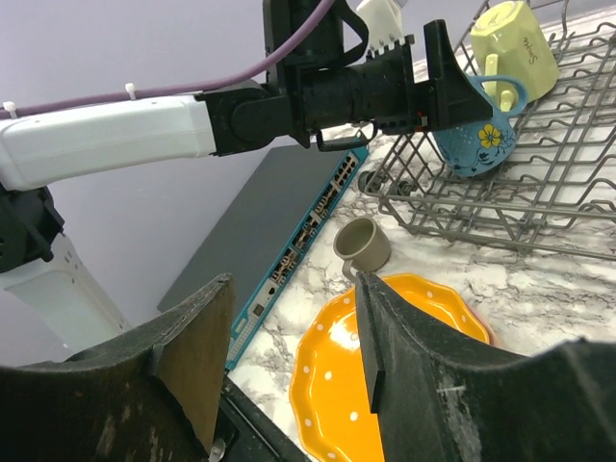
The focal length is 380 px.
Measured from the fingertips, the speckled grey mug at [372, 249] is 33.7 cm away.
The fingertips lie closer to one of the blue mug at [474, 146] and the scalloped orange white-dotted plate at [328, 395]: the scalloped orange white-dotted plate.
Only counting the approach direction, the dish rack at [549, 199] is forward of the fingertip plane by 20.7 cm.
